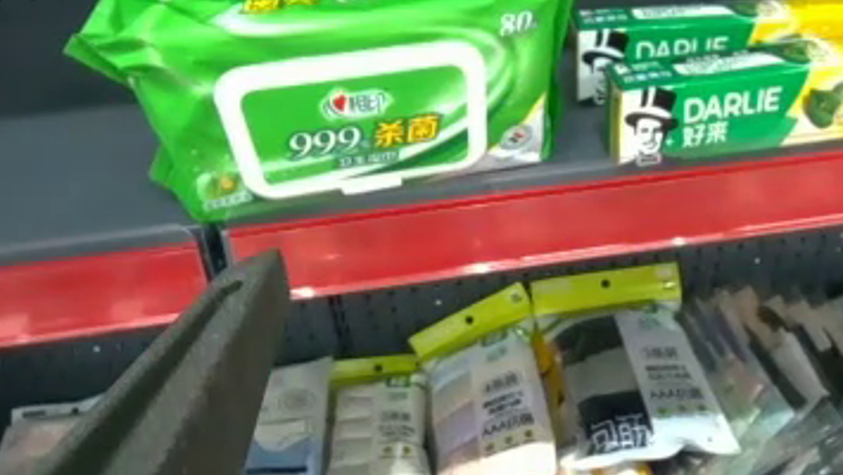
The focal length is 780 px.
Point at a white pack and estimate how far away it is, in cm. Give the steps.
Pixel: (378, 461)
Edges: (331, 435), (424, 432)
Apparent size = √((424 − 331)² + (435 − 432)²) = 93 px
True size ≈ 9.8 cm
Distance from the camera = focal length × true size ÷ apparent size = 780 × 9.8 ÷ 93 = 82.2 cm
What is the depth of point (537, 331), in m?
0.914
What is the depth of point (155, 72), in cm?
32.5
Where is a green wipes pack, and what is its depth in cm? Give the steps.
Pixel: (347, 74)
Edges: (142, 106), (563, 41)
Apparent size = √((563 − 142)² + (106 − 41)²) = 426 px
True size ≈ 18.9 cm
Distance from the camera = focal length × true size ÷ apparent size = 780 × 18.9 ÷ 426 = 34.6 cm
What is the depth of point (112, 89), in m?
0.488
